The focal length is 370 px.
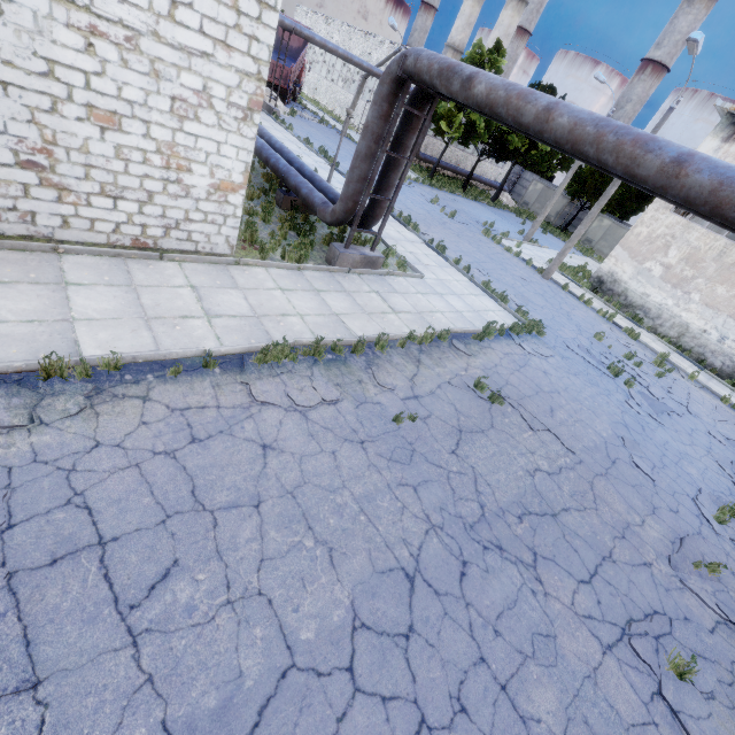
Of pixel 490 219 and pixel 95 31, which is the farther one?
pixel 490 219

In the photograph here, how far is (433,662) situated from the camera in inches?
160

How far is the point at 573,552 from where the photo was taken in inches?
239

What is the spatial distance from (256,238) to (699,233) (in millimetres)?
22415

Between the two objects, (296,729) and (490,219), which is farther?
(490,219)

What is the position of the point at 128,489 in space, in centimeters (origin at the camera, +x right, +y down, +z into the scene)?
(-272, 139, 418)

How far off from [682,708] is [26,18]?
12679mm

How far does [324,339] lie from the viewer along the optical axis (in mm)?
7656

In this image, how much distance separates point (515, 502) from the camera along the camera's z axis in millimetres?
6434

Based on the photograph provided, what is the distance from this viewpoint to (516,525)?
19.8 ft

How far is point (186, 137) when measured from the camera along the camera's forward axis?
22.9ft

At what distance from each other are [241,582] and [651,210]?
2613 cm

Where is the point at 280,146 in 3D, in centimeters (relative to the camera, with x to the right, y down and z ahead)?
(-341, -869, 1445)

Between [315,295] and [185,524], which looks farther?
[315,295]

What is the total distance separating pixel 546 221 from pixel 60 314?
157 ft

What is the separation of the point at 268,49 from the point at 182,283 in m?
4.60

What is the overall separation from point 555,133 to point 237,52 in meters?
5.68

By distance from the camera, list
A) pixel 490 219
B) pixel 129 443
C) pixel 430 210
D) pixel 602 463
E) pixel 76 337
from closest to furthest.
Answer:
pixel 129 443
pixel 76 337
pixel 602 463
pixel 430 210
pixel 490 219

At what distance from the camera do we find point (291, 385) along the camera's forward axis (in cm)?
646

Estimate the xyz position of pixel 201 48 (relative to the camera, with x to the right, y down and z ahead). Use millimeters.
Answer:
(-2813, -5403, 6230)

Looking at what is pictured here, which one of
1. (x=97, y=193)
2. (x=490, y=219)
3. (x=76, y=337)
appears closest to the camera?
(x=76, y=337)

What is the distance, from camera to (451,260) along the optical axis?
643 inches

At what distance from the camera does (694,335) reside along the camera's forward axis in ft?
64.3
